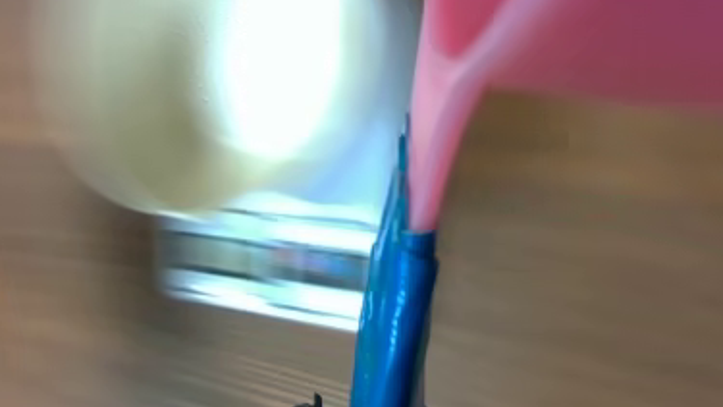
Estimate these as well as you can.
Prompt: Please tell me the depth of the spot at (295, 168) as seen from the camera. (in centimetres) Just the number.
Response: 33.9

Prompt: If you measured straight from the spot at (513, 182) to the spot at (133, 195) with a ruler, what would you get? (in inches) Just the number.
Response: 7.4

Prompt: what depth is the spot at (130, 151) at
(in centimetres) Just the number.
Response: 32.3

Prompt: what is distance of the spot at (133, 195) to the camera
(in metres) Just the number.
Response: 0.303

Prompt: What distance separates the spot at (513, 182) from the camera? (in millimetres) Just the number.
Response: 316

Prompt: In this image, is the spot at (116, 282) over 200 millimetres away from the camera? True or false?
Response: True.

